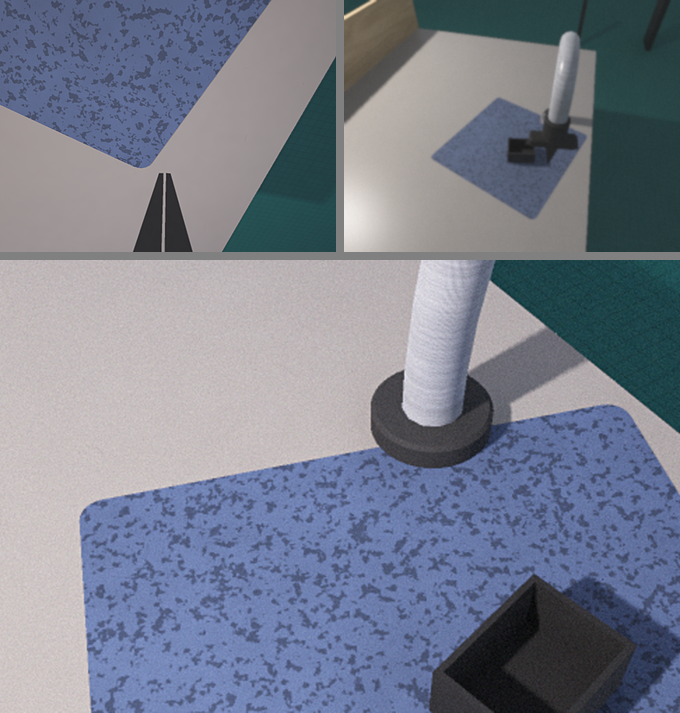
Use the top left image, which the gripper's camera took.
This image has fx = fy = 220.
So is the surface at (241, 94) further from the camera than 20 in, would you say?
no
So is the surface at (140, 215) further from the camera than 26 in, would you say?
no
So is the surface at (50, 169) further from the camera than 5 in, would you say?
yes
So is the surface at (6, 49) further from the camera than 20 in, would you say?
no
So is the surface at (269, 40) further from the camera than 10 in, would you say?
no
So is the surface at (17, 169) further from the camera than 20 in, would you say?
no
